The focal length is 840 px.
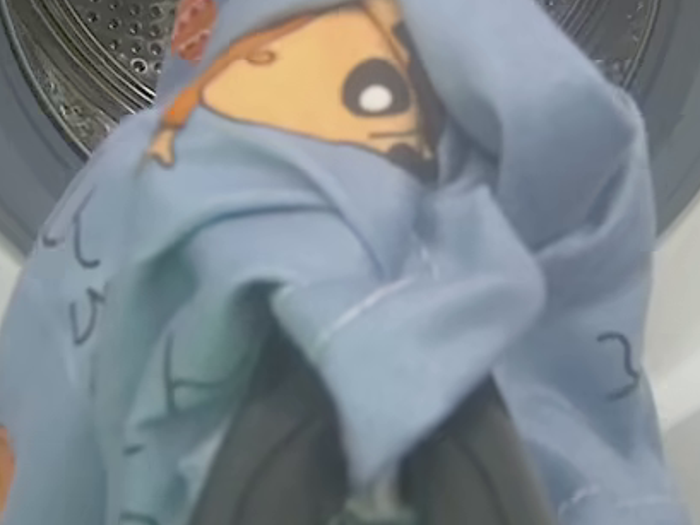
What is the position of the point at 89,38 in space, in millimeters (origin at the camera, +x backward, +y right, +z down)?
(-408, -128, -110)

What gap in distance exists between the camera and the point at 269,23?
0.326ft

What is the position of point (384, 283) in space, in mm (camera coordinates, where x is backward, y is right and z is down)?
(-82, 3, 2)

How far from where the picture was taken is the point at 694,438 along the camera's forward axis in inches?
15.90

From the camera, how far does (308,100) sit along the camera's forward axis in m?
0.090

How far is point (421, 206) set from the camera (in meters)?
0.090

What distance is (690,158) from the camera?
1.110 feet

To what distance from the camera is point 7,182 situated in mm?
330

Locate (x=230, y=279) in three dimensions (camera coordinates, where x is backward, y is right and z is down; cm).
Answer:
(-8.4, -1.2, 0.2)

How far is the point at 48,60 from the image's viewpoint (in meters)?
0.400

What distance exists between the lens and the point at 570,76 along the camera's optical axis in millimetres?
91

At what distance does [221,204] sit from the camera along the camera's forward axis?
0.086m

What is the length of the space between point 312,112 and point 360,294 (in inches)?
0.87
